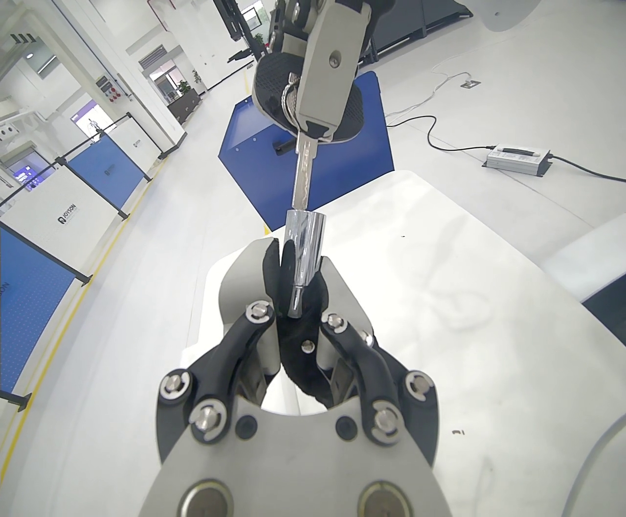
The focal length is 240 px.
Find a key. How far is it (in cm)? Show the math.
Pixel: (303, 172)
Edges: (301, 210), (307, 137)
Apparent size = sqrt((307 - 301)^2 + (210 - 137)^2) = 73 px
True size ≈ 3.5 cm
Depth = focal length * true size / apparent size = 240 * 3.5 / 73 = 11.5 cm
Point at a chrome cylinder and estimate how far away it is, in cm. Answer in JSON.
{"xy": [306, 244], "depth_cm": 10.8}
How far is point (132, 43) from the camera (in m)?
4.689
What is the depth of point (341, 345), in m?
0.079
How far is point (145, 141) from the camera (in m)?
5.035
